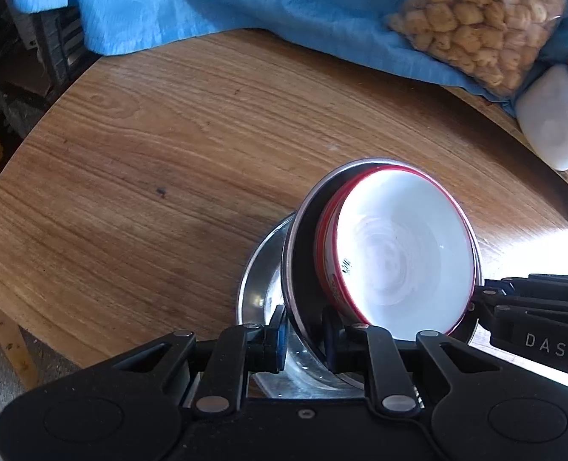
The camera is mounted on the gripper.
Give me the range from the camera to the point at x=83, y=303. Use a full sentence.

Measured from the camera, the point at x=83, y=303 is 0.185 m away.

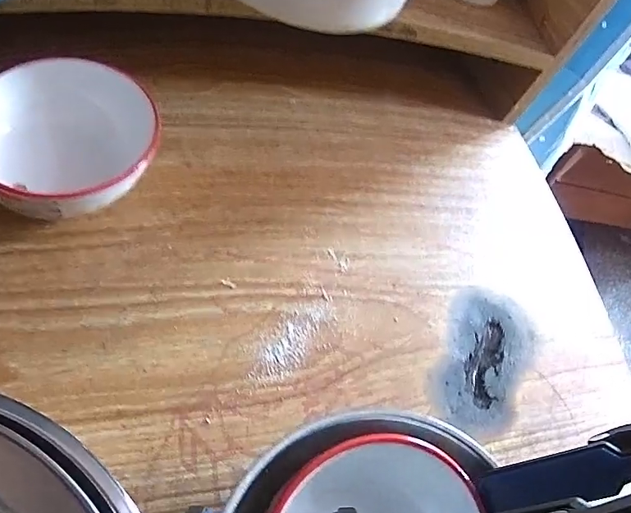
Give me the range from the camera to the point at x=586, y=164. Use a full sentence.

Measured from the camera, the point at x=586, y=164 is 1.209 m away.

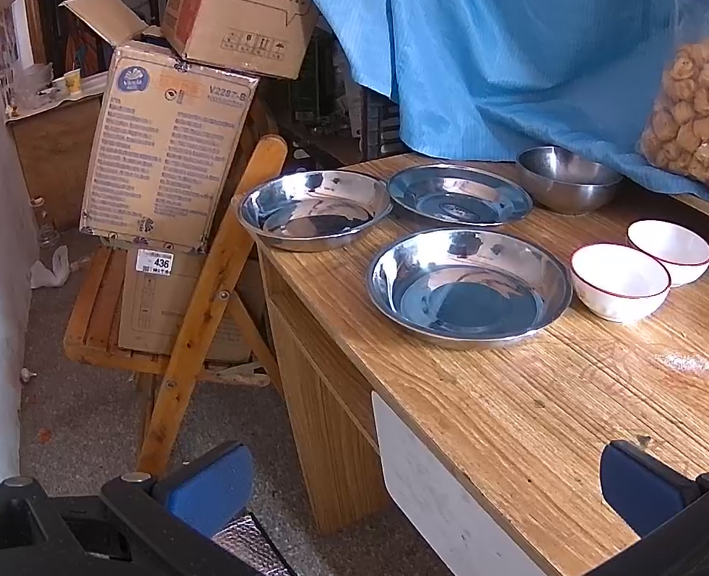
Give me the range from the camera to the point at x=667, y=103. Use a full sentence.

Measured from the camera, the point at x=667, y=103 is 0.467 m away.

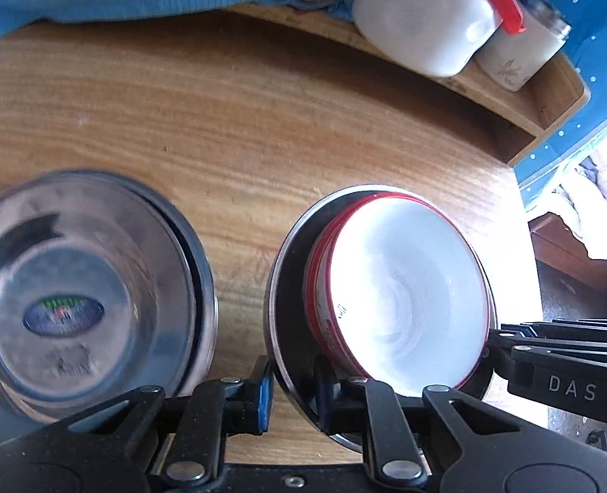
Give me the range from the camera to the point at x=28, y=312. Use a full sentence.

Measured from the camera, the point at x=28, y=312 is 0.160 m away.

